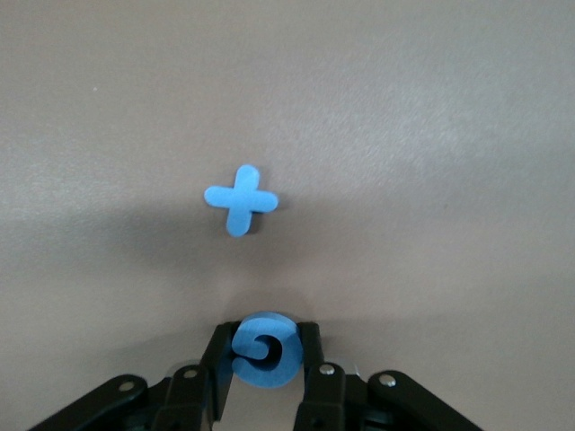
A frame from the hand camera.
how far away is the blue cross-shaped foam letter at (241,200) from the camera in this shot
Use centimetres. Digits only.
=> 14.5
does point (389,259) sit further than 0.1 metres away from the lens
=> Yes.
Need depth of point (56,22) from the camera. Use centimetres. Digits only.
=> 14.9
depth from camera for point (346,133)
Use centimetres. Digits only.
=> 14.8
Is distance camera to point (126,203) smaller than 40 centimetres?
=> Yes.
